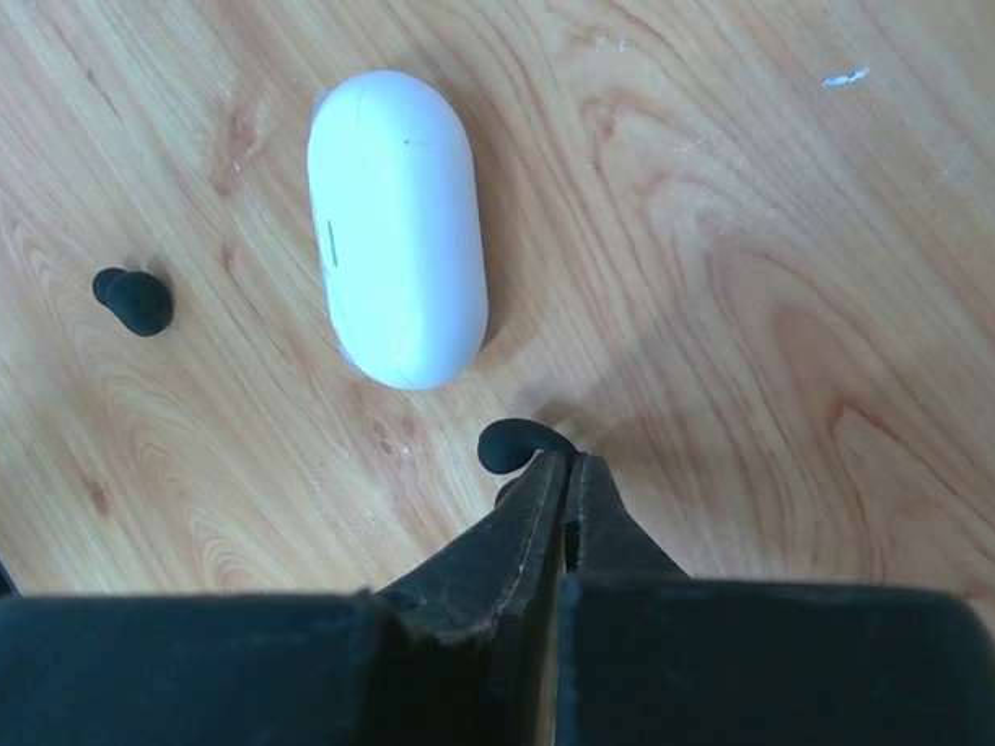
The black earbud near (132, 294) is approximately 0.6 in in width.
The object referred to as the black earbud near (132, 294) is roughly 1.0 in long.
